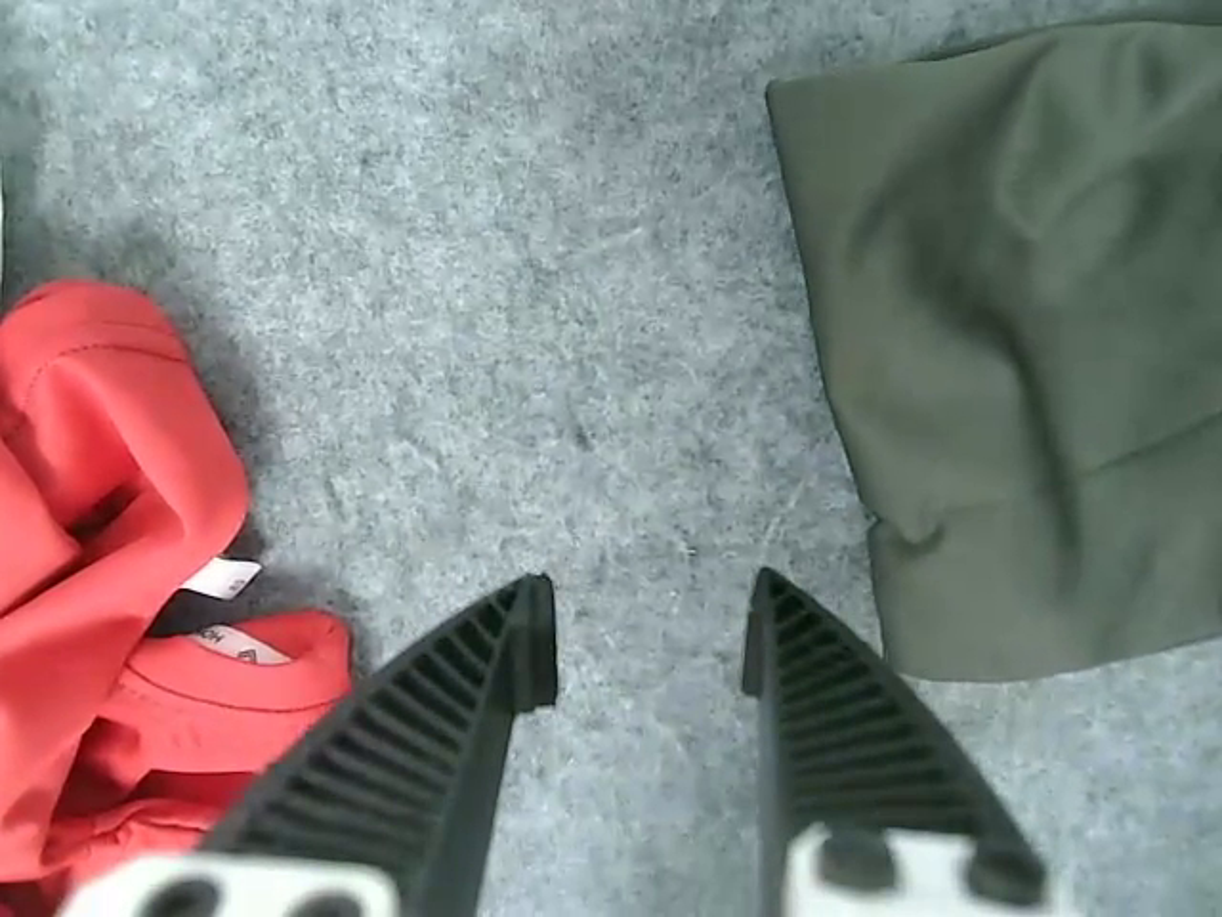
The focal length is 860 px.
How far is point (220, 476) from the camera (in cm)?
21.5
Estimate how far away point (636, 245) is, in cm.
22.6
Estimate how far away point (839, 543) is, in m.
0.240
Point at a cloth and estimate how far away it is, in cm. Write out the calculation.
Location: (1007, 205)
Edge pixels: (992, 44), (1114, 660)
Apparent span = √((1114 − 992)² + (660 − 44)²) = 628 px
Physical span ≈ 17.1 cm
Depth = focal length × physical span ÷ apparent span = 860 × 17.1 ÷ 628 = 23.4 cm
